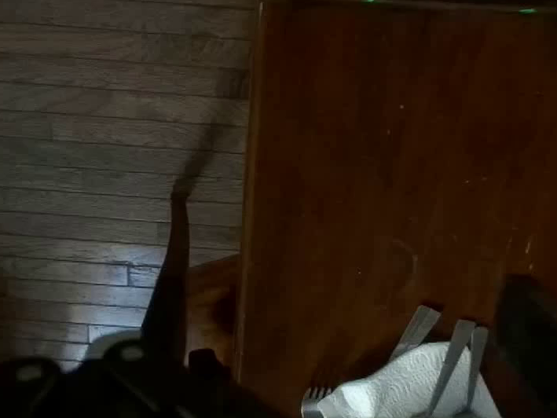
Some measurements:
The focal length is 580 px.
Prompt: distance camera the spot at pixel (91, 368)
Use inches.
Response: About 4.4 inches from the camera.

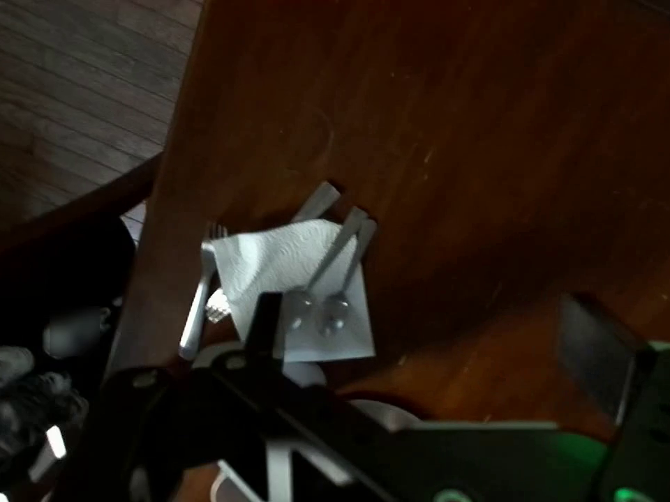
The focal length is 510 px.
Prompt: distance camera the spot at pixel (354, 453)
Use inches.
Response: About 3.2 inches from the camera.

